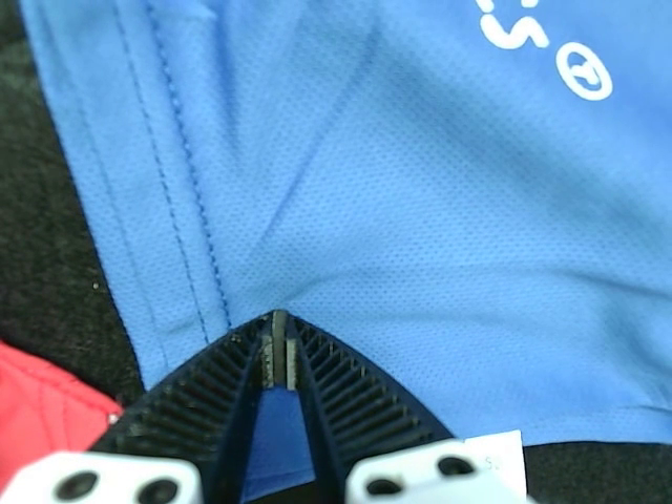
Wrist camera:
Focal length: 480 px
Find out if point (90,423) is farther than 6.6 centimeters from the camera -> Yes
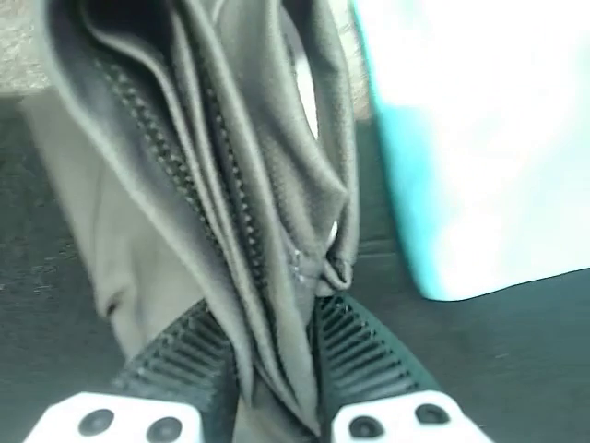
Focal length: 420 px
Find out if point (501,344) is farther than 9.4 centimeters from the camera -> Yes
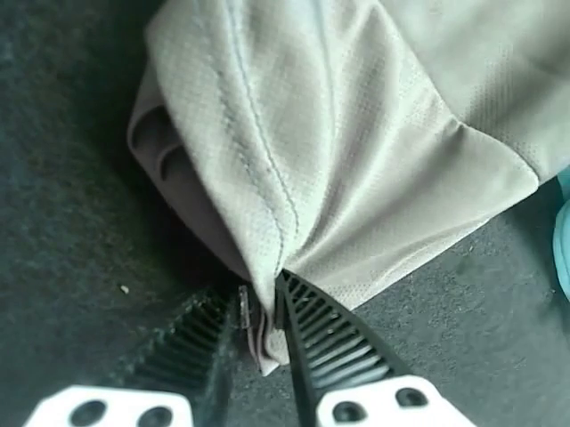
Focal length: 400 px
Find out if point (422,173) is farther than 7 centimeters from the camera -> Yes
